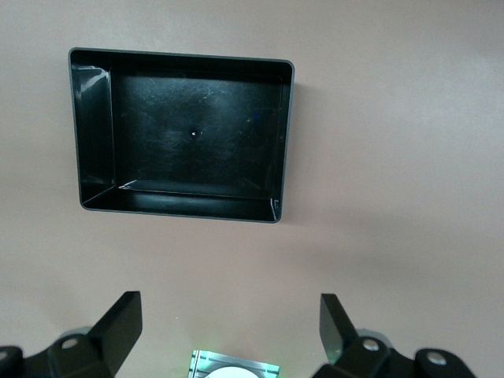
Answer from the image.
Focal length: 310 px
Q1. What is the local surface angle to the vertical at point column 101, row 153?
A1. About 5°.

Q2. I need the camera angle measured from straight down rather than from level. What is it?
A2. About 13°.

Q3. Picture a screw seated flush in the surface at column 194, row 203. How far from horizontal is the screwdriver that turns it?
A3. About 3°.

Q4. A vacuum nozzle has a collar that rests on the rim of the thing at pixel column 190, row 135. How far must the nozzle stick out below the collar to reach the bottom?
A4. About 10.0 centimetres.

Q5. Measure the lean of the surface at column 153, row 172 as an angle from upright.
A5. About 89°.

